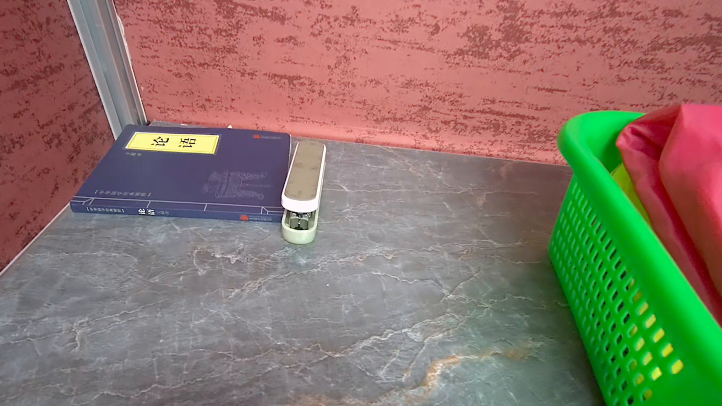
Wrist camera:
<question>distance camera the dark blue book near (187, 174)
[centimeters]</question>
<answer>Depth: 32.5 cm.</answer>
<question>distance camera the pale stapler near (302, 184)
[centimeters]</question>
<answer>Depth: 27.0 cm.</answer>
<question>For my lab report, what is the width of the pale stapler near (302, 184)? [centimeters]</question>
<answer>3.0 cm</answer>
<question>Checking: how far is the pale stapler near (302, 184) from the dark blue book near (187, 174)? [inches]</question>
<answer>Looks like 5.0 in.</answer>
